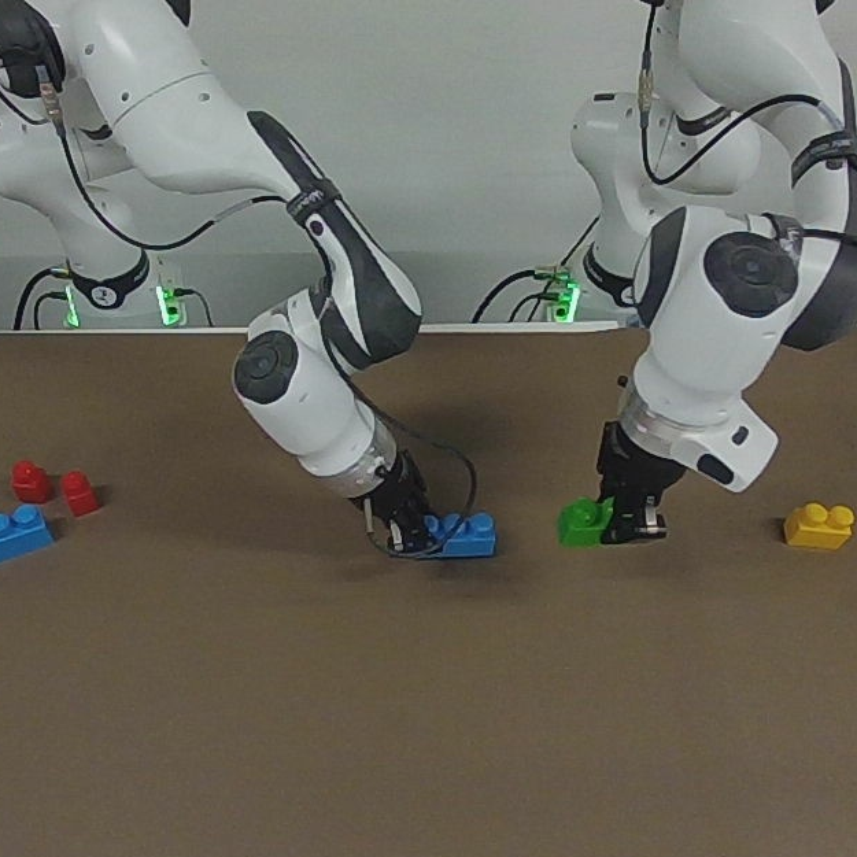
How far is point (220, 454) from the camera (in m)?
1.107
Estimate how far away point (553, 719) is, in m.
0.905
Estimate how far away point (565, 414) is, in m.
1.156
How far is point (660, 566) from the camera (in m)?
1.016
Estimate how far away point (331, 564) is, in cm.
101.3
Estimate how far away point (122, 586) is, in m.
0.991
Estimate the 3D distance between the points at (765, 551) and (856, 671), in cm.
16.5
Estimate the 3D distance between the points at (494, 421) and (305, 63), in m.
0.859
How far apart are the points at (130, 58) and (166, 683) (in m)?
0.616
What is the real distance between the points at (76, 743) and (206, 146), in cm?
60.8
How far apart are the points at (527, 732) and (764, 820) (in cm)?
24.5
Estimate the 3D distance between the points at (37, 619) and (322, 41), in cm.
115.6
